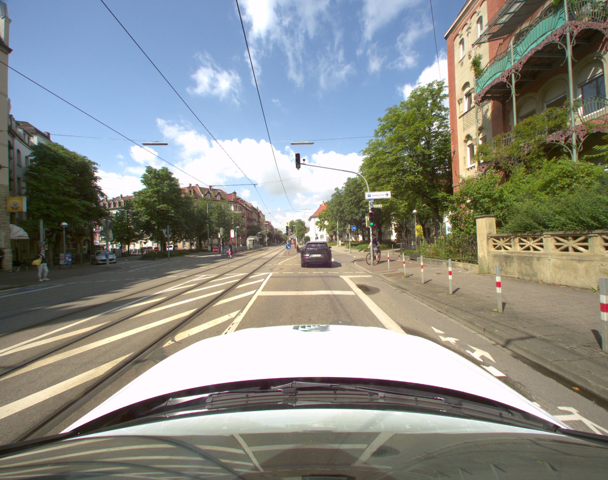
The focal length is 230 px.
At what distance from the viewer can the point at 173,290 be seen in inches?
301

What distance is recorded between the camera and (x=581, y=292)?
5.11 metres

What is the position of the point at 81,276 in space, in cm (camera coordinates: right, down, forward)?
(-1443, 237, 1444)

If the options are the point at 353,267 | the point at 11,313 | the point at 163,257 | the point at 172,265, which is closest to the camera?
the point at 11,313

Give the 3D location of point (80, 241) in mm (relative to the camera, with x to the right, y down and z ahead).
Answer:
(-40092, 501, 39998)

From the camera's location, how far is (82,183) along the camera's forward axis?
29.0 metres

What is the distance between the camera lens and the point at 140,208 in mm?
30445

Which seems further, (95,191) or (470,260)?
(95,191)

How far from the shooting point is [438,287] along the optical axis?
6.49 meters

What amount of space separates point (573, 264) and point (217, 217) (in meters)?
51.8

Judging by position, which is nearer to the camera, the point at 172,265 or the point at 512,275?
the point at 512,275

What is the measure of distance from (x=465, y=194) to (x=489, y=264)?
293 centimetres

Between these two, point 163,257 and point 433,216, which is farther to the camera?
point 163,257

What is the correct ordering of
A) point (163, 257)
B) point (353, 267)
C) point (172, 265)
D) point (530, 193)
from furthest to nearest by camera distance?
point (163, 257), point (172, 265), point (353, 267), point (530, 193)

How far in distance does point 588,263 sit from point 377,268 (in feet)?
23.4

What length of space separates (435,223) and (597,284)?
18035 mm

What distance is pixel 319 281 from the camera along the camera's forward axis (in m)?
8.48

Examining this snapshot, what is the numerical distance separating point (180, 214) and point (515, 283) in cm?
4273

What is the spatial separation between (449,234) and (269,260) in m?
13.0

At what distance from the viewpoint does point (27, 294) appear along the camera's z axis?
28.5 feet

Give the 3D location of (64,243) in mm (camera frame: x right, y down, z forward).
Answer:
(-39746, 798, 37141)

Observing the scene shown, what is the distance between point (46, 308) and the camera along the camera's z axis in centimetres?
592

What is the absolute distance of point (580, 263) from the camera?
539 centimetres
